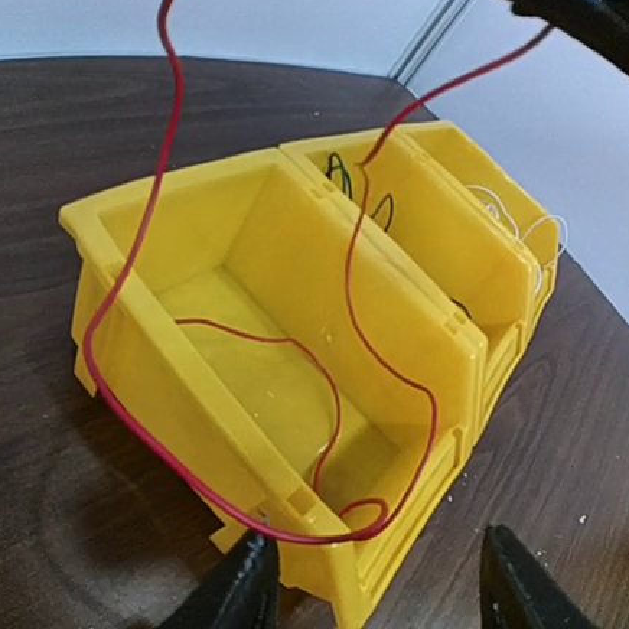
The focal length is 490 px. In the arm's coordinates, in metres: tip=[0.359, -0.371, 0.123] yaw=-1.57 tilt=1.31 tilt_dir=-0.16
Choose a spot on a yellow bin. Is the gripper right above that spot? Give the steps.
Yellow bin: pixel (244, 250)
Spot straight below the gripper: (233, 613)
Error right in the picture ≈ -0.038 m, ignoring height (the point only appears right of the landing spot because of the viewpoint)
Error up in the picture ≈ 0.171 m
Picture right, in the arm's axes = (cos(yaw), sin(yaw)) = (cos(-1.57), sin(-1.57)) = (0.001, -1.000)
Picture up, in the arm's axes = (-sin(yaw), cos(yaw)) = (1.000, 0.001)
Move = error right × picture right + error up × picture up = -0.038 × (0.001, -1.000) + 0.171 × (1.000, 0.001) = (0.171, 0.038) m
Goal = tip + move = (0.359, -0.371) + (0.171, 0.038) = (0.530, -0.333) m
Length of the move = √(0.171² + 0.038²) = 0.175 m
Lined up (within 0.02 m)? 0.175 ≥ 0.02, so no
